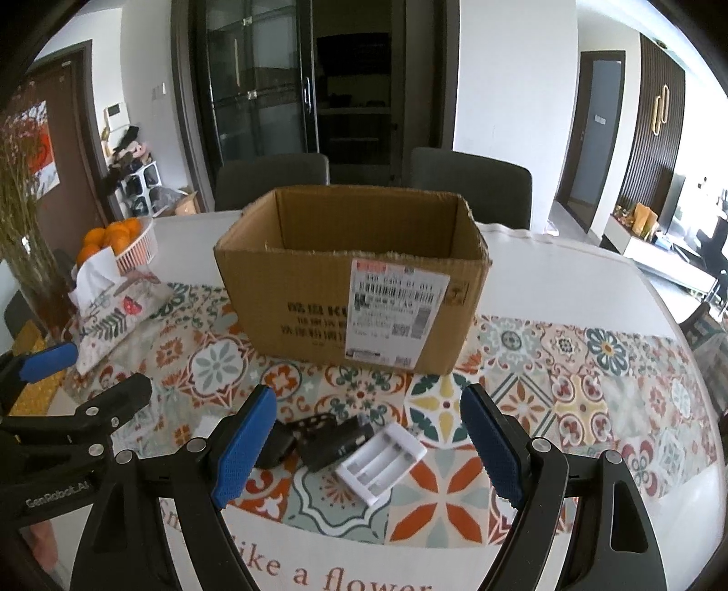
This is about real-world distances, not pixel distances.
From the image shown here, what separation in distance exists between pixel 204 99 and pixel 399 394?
193.3cm

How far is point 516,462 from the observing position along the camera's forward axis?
0.065m

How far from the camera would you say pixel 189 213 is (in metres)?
1.539

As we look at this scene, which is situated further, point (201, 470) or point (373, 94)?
point (373, 94)

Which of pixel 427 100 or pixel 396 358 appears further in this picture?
pixel 427 100

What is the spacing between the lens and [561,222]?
235.7 cm

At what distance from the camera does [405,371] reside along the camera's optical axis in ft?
1.002

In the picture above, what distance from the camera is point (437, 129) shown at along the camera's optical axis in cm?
120.2

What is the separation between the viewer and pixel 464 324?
0.243 metres

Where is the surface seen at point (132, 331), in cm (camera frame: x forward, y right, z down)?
(35.6, -40.6, 3.1)

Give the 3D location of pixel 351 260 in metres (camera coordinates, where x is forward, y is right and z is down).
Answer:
(0.209, -0.012, -0.039)

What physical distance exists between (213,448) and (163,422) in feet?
0.944

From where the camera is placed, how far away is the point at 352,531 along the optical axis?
0.192 metres

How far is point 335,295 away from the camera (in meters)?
0.236

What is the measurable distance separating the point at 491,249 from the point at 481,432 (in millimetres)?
489

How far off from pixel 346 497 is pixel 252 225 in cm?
29.9

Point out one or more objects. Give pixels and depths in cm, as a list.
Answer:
- white battery charger [380, 462]: 23.4 cm
- open cardboard box [319, 296]: 24.0 cm
- black adapter [332, 441]: 23.0 cm

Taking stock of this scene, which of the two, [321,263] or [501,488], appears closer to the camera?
[501,488]
